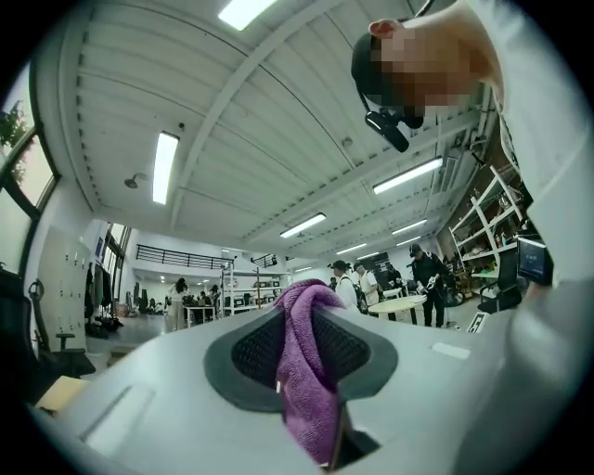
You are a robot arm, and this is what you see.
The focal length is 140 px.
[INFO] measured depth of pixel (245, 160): 1.9 m
